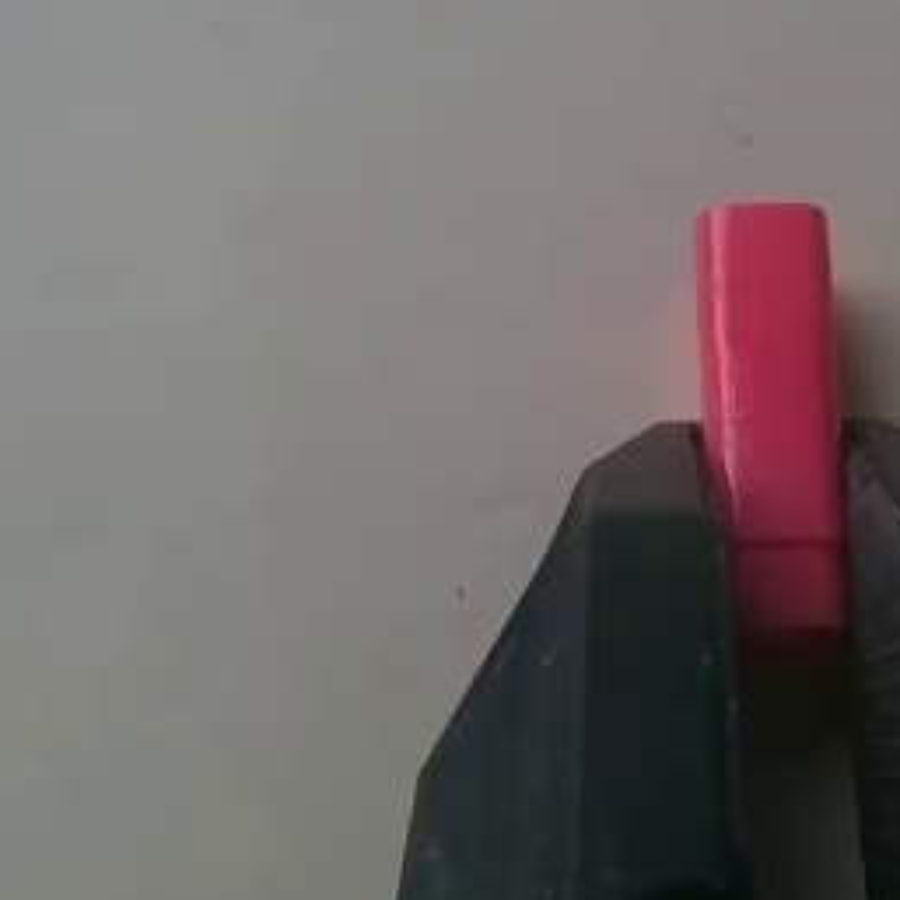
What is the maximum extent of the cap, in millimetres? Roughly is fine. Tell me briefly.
Best guess, 31 millimeters.

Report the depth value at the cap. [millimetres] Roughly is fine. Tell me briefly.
Approximately 95 millimeters.

